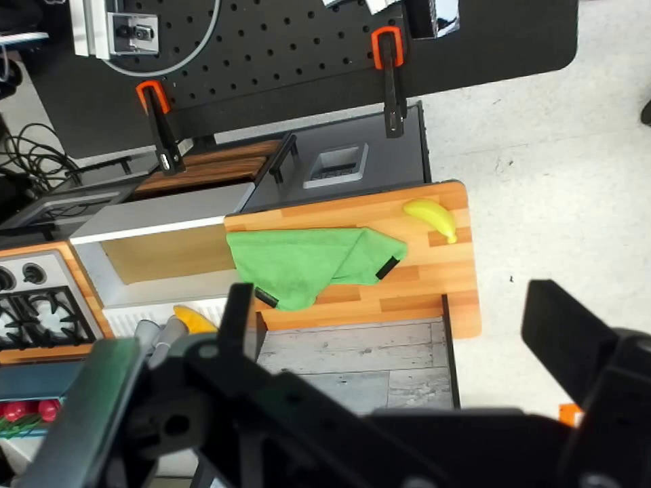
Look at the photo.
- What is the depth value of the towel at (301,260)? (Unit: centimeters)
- Its depth is about 82.1 cm.
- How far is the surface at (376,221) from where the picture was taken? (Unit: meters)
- I'd estimate 0.786 m.
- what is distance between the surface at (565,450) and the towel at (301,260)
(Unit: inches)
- roughly 29.5 in
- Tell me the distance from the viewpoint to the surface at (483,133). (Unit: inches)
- The depth is 50.2 in.
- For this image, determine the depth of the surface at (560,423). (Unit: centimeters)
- Around 9.3 cm.
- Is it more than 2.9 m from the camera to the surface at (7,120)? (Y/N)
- N.
